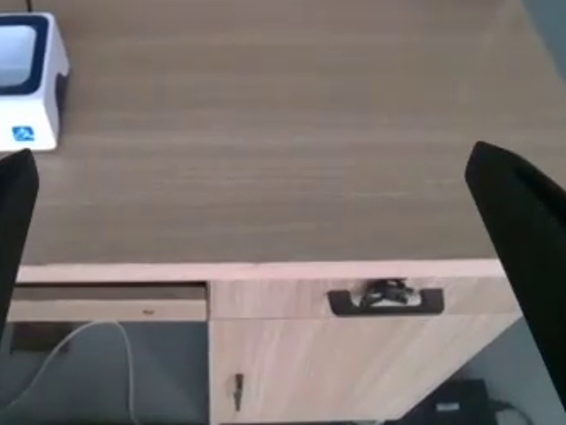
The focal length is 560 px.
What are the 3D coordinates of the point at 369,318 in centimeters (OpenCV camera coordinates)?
(8.7, 11.0, 60.1)

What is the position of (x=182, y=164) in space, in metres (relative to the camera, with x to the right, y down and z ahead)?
(-0.087, -0.042, 0.473)

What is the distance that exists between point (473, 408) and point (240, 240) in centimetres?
84.9

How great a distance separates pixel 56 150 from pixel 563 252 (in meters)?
0.440

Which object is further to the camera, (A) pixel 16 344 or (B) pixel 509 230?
(A) pixel 16 344

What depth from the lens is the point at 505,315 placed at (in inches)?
24.70

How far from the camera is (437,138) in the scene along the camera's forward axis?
0.535 metres

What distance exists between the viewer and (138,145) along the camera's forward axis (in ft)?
1.567

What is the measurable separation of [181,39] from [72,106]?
137 millimetres

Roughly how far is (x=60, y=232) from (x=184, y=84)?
0.192m

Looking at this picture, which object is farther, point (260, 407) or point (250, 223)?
point (260, 407)

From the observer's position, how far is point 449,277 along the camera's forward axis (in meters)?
0.528

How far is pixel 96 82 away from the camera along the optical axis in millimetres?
512

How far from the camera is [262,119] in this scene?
51.5 cm

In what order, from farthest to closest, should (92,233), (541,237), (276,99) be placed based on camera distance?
(276,99), (92,233), (541,237)

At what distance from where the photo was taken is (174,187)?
45.9 centimetres

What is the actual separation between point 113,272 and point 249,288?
0.426 feet

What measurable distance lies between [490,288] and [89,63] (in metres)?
0.442

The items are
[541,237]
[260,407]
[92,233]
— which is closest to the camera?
[541,237]

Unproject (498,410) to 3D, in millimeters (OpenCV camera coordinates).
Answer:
(411, 383, 1158)

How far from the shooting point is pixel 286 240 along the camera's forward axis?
0.452 meters

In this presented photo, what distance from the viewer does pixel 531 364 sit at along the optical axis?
122.9 centimetres
